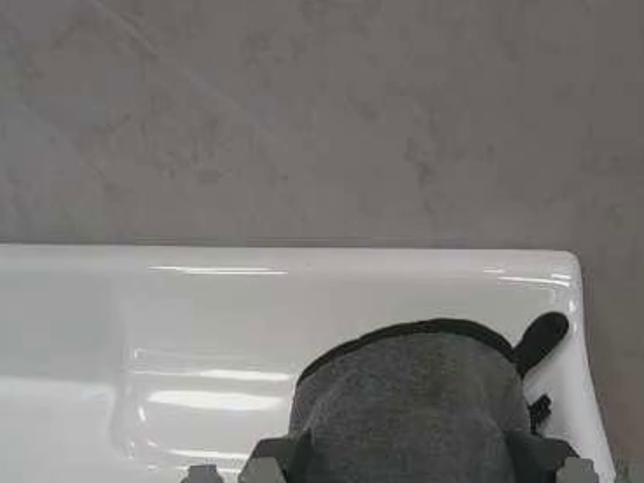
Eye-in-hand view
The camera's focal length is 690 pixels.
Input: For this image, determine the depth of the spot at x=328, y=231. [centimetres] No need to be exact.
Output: 33 cm
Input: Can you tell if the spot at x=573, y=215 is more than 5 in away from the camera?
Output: yes
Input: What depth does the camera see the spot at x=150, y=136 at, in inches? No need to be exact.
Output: 13 in
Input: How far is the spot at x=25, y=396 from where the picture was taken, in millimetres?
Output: 360 mm
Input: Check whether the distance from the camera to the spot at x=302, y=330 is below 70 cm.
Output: yes
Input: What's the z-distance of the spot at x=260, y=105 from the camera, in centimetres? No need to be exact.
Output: 32 cm
